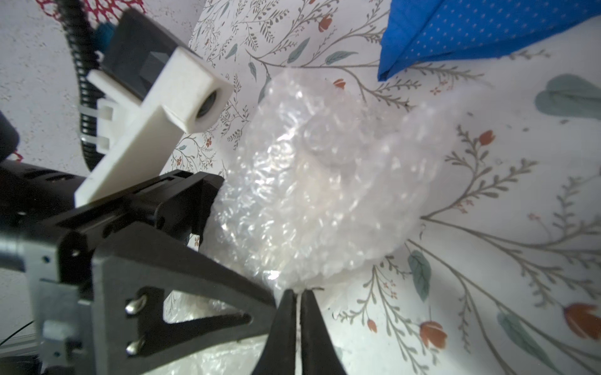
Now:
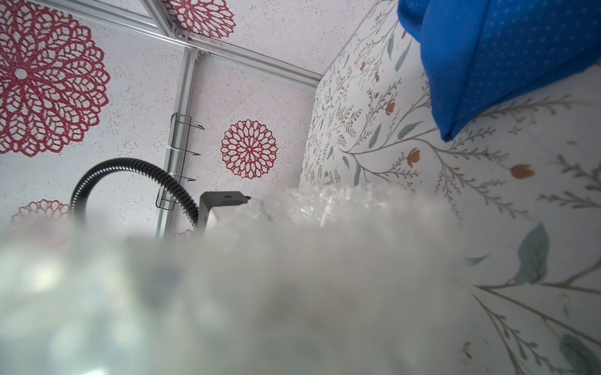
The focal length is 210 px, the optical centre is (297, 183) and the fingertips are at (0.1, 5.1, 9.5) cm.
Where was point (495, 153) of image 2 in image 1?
[413, 106]
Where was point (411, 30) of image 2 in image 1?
out of view
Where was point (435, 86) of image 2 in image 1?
[399, 10]
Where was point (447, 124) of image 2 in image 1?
[391, 60]
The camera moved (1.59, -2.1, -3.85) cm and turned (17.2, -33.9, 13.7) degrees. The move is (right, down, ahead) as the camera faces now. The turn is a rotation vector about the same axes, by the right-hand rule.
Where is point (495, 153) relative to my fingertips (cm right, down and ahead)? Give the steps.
Match in image 1: (413, 106)
Lens distortion: small
Corrected for the turn = (413, 106) rotated by (-17.2, 33.9, -13.7) degrees = (620, 83)
Disparity in x = 620 - 495 = 125 px
Pixels from centre = 620 - 297 = 323 px
Depth = (focal length * move right - pixels from centre * move ahead) / disparity = (210 * 1.59 - 323 * (-3.85)) / 125 = (333.9 - (-1243.55)) / 125 = 1577.45 / 125 = 12.6 cm
Right of the camera = (x - centre x) * depth / focal length = (495 - 297) * 12.6 / 210 = 11.9 cm
Down from the camera = (y - centre y) * depth / focal length = (153 - 183) * 12.6 / 210 = -1.8 cm
Offset = (right, down, depth) - fingertips = (11.9, -1.8, 12.6) - (0.1, 5.1, 9.5) = (11.8, -6.9, 3.1) cm
Between the fingers? no
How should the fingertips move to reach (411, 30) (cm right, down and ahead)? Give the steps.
Match in image 1: out of view, so can't triangulate
Depth ~ 18.5 cm
Right of the camera ~ 10.0 cm
Down from the camera ~ -12.6 cm
Offset = (right, down, depth) - fingertips = (10.0, -12.6, 18.5) - (0.1, 5.1, 9.5) = (9.9, -17.7, 9.0) cm
Between the fingers? no
